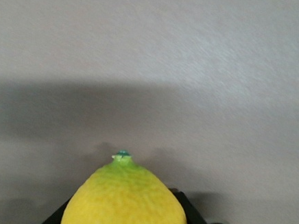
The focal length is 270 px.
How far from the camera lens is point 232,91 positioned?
0.148 m

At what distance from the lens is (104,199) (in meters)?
0.109

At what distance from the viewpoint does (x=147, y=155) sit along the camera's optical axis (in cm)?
15.1

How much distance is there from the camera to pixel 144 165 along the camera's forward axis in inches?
5.96

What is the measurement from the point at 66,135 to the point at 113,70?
45mm

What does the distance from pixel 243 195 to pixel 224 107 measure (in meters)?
0.052

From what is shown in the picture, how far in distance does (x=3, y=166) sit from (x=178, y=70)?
11.3cm

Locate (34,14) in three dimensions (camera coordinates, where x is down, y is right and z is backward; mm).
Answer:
(-53, -62, -141)

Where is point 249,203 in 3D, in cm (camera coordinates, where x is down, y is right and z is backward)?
(5.3, 5.8, -15.5)

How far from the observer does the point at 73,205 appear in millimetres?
114

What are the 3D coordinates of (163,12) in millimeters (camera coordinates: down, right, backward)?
(-54, 7, -143)

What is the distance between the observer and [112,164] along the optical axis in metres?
0.129

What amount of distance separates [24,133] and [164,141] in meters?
0.078

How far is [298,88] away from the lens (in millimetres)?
149

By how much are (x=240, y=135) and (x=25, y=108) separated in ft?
0.398

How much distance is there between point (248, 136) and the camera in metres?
0.151

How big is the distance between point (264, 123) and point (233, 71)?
0.035m

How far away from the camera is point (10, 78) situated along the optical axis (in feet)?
0.474
